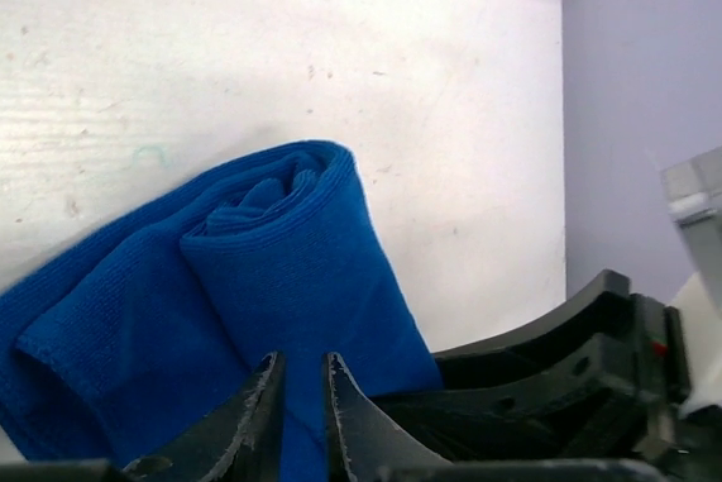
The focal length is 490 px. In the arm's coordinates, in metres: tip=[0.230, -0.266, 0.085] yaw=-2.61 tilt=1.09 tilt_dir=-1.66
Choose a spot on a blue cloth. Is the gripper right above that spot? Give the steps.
Blue cloth: at (119, 343)
Going straight down, the gripper lands at: (195, 337)
Error right in the image: about -0.029 m
Error up in the image: about 0.002 m
Image right, in the arm's axes = (cos(yaw), sin(yaw)) = (cos(-2.61), sin(-2.61)) = (-0.862, -0.507)
Image up, in the arm's axes = (-sin(yaw), cos(yaw)) = (0.507, -0.862)
Move = error right * image right + error up * image up = -0.029 * (-0.862, -0.507) + 0.002 * (0.507, -0.862) = (0.026, 0.013) m
Goal = tip + move = (0.230, -0.266) + (0.026, 0.013) = (0.256, -0.253) m
Distance to move = sqrt(0.026^2 + 0.013^2) = 0.029 m
Lined up (within 0.02 m)? 0.029 >= 0.02, so no
